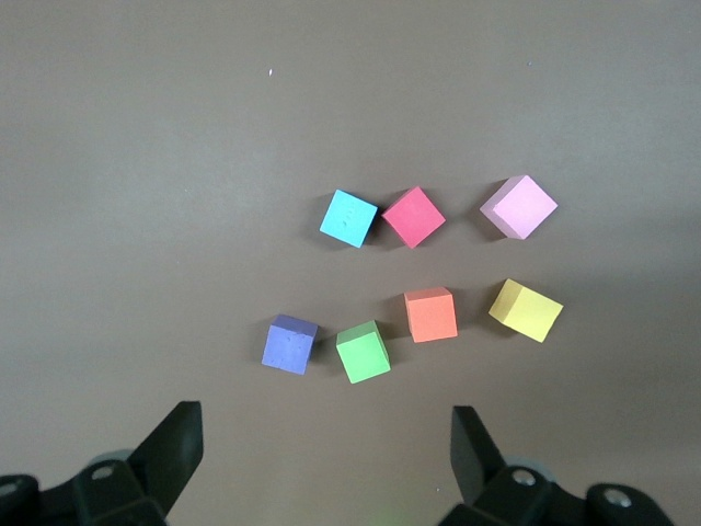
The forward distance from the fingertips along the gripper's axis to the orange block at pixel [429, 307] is 41.3 cm.
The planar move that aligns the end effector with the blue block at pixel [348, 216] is 0.3 cm right and 9.4 cm up.
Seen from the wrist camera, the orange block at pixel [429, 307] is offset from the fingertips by 11.3 cm right.
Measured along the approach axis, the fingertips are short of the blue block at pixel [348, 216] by 40.6 cm.
